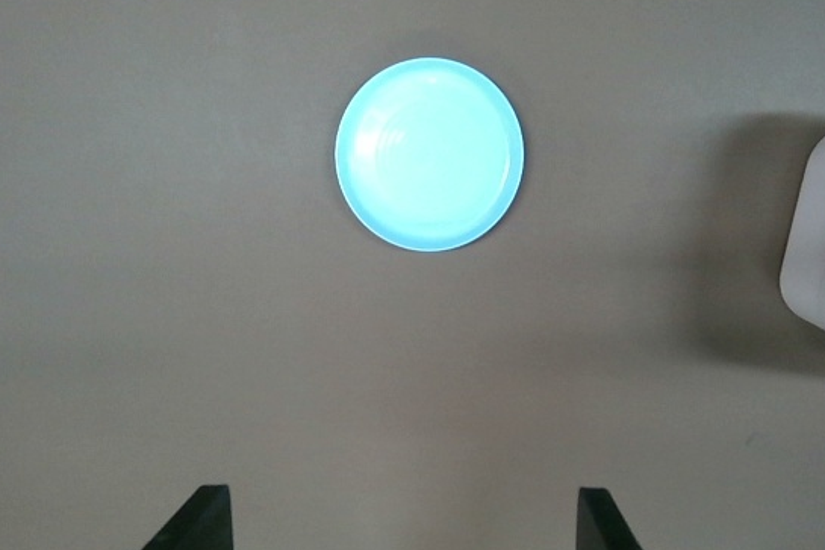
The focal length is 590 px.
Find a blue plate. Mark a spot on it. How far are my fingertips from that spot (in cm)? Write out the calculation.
Where the fingertips would meet: pixel (403, 520), depth ≈ 16.4 cm
Blue plate: pixel (430, 140), depth ≈ 58.4 cm
Ahead = object depth − fingertip depth = 58.4 − 16.4 = 42.0 cm
Right of the fingertips ≈ 0.0 cm
Down from the fingertips ≈ -22.0 cm
Distance = √(ahead² + right² + down²) = √(42.0² + 0.0² + (-22.0)²) = 47.4 cm
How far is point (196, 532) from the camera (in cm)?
12.8
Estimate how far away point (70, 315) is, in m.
0.65
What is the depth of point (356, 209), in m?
0.60
